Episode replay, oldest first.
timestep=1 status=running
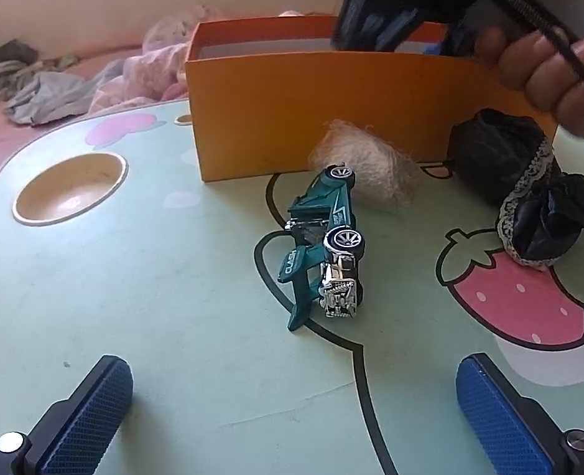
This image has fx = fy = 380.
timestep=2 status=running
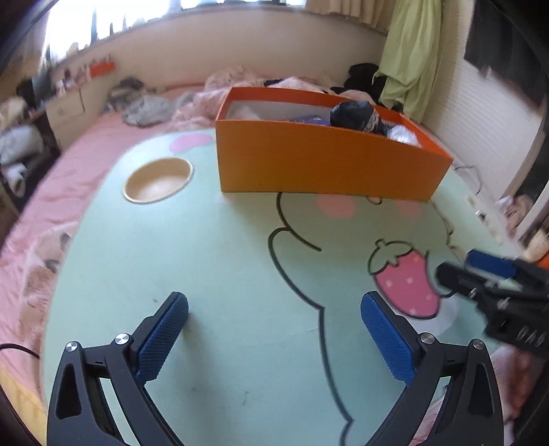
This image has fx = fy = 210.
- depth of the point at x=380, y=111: 195 mm
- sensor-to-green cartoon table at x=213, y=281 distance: 117 mm
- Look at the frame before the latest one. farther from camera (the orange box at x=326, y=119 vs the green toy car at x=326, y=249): the orange box
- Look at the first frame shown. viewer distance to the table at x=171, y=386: 107 mm
